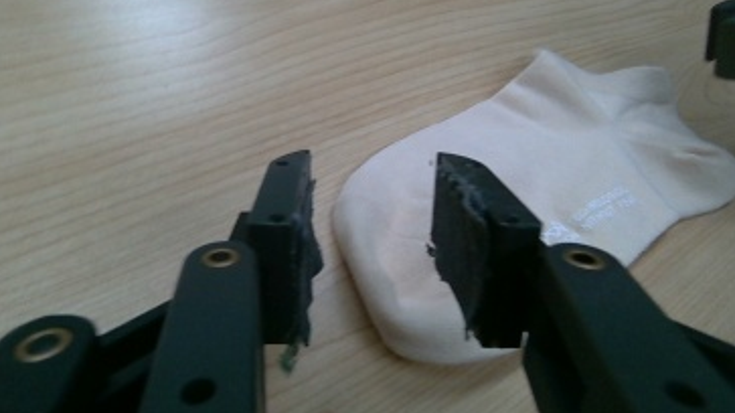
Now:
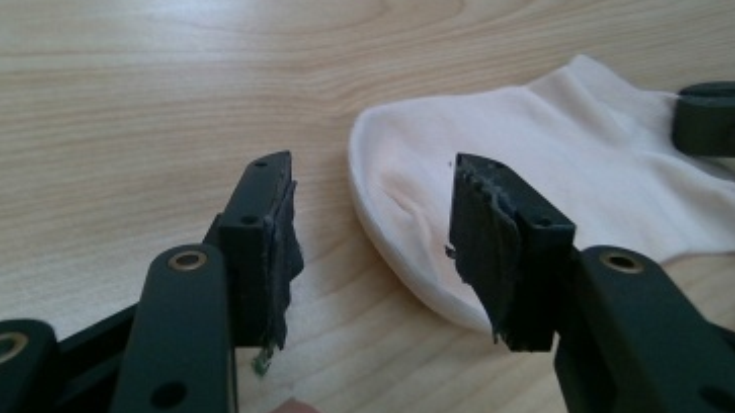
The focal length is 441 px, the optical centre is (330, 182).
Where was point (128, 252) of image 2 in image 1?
[56, 27]
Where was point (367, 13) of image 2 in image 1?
out of view
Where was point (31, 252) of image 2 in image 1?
out of view
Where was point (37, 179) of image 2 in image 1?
out of view
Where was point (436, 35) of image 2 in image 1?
out of view
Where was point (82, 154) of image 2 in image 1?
out of view
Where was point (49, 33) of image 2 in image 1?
out of view
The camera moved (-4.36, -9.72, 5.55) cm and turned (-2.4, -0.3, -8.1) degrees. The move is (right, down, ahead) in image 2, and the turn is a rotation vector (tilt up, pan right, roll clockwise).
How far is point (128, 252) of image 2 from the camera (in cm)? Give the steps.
Same point in image 1: (56, 27)
Lens distortion: small
Corrected for the turn = (56, 27) rotated by (2.4, 0.3, 8.1) degrees = (81, -31)
Shift in y = -31 - 252 = -283 px
Pixels from centre = -31 - 182 = -213 px
Depth = (focal length · move down - pixels from centre · move ahead) / shift = (441 · (-9.72) - (-213) · 5.55) / (-283) = (-4286.52 - (-1182.15)) / (-283) = -3104.37 / (-283) = 11.0 cm
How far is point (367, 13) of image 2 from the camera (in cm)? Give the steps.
Same point in image 1: out of view, so can't triangulate
Depth by eye ≈ 18.2 cm
